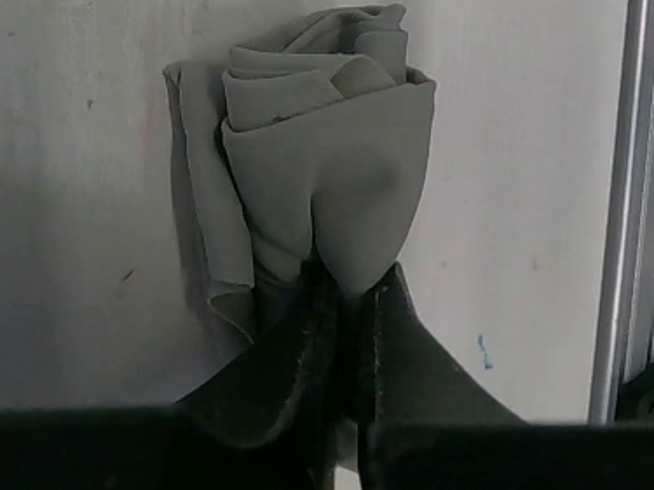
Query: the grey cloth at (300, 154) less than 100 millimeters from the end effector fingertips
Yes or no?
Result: yes
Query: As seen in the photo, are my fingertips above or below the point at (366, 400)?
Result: above
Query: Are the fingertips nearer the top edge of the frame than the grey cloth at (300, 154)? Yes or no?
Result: no
